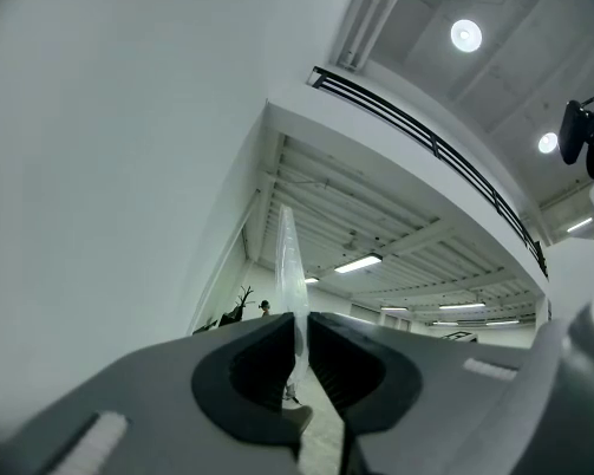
| the point at (171, 268) depth | 0.80 metres |
| the point at (299, 188) distance from viewpoint | 2.12 metres |
| direct distance the point at (403, 246)–the point at (299, 188) | 1.58 metres |
| the point at (163, 254) distance from viewpoint | 0.68 metres |
| shallower of the point at (253, 215) and the point at (397, 115) | the point at (397, 115) |
